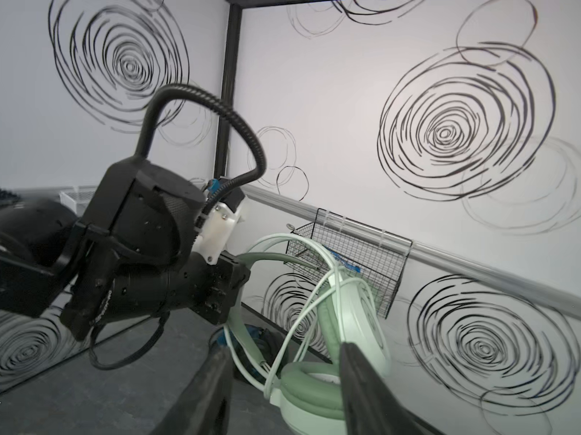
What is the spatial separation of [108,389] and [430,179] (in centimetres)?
88.6

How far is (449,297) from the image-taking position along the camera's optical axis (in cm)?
61.7

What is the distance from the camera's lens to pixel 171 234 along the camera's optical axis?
0.190m

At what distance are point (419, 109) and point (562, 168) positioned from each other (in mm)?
284

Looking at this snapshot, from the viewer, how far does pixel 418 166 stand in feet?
1.977

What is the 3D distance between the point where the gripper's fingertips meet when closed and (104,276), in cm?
16.0

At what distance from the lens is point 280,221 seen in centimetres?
84.9

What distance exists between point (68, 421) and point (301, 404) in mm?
574

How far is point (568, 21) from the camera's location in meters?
0.448

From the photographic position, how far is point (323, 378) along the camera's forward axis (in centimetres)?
24.8

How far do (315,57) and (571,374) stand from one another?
908mm

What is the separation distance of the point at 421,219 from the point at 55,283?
66.9 centimetres

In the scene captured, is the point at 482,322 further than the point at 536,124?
Yes

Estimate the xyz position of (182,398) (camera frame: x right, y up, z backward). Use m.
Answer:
(-0.029, -0.046, -0.065)

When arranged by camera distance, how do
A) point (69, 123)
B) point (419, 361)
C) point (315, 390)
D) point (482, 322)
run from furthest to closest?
1. point (419, 361)
2. point (482, 322)
3. point (69, 123)
4. point (315, 390)

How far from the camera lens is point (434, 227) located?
0.606 meters

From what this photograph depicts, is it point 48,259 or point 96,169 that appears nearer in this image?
point 48,259

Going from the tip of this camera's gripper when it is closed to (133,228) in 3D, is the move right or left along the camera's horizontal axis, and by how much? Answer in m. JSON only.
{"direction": "left", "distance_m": 0.113}

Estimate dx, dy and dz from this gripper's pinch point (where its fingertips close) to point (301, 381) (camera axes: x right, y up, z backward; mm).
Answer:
(14, -100, -143)

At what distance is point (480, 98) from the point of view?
20.64 inches

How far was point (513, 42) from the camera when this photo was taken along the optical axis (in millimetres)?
486

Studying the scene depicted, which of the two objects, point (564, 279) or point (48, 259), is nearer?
point (48, 259)

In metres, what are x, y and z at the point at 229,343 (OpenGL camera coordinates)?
(-0.078, -0.151, -0.309)

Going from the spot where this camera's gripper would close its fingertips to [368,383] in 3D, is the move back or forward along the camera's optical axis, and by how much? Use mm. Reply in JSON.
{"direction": "back", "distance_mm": 24}

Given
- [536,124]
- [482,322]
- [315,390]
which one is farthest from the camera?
[482,322]

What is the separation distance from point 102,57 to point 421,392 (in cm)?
112.1

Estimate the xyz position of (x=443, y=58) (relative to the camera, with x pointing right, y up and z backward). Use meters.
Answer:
(0.337, 0.329, -0.545)
